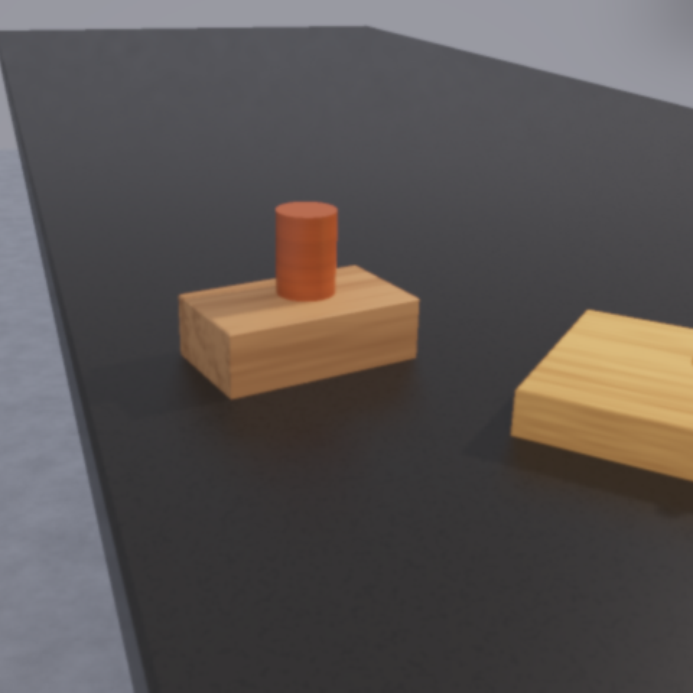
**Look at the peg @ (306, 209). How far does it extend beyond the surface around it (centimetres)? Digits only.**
2.9

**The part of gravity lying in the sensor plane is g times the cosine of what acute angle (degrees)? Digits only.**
23

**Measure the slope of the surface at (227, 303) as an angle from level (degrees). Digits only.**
0

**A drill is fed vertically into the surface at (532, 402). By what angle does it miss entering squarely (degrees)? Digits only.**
89

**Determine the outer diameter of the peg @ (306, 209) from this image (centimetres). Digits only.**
2.0

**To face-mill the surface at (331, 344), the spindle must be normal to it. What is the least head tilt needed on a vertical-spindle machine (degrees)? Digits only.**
90

